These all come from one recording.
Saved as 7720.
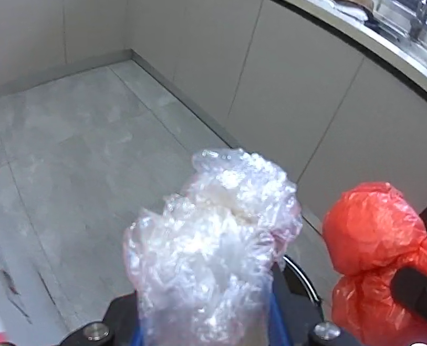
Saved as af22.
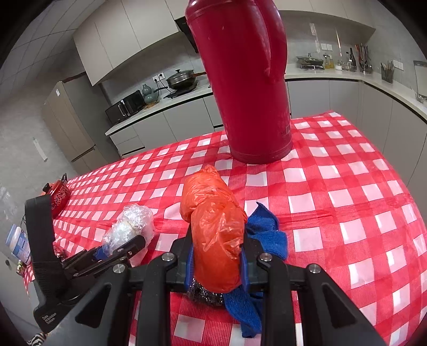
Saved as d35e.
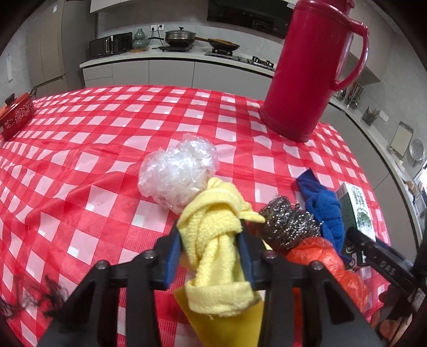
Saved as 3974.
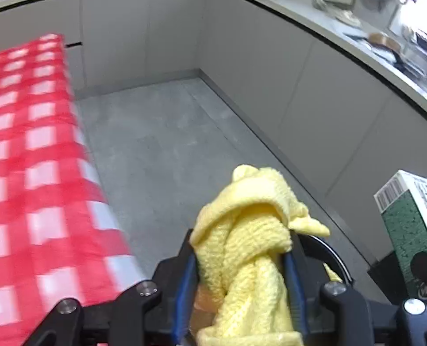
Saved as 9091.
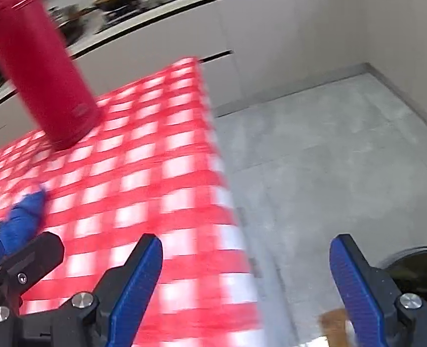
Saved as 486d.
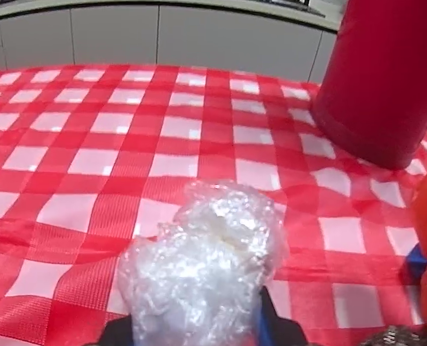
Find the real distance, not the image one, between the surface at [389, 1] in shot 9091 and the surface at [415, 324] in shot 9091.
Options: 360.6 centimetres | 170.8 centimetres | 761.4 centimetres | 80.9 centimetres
170.8 centimetres
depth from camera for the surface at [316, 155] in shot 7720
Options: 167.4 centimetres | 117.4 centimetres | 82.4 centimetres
117.4 centimetres
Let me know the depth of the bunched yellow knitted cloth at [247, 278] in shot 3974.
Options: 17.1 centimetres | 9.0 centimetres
9.0 centimetres
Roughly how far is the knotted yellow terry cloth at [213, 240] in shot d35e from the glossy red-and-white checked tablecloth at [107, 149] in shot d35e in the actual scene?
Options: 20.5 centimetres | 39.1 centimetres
20.5 centimetres
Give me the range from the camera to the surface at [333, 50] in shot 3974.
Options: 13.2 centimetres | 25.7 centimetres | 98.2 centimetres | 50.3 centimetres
98.2 centimetres
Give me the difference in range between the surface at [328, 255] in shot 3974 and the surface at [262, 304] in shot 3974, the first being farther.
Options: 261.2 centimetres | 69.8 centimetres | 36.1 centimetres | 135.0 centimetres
36.1 centimetres
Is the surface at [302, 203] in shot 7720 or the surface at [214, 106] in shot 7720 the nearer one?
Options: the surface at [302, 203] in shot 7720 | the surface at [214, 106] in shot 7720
the surface at [302, 203] in shot 7720
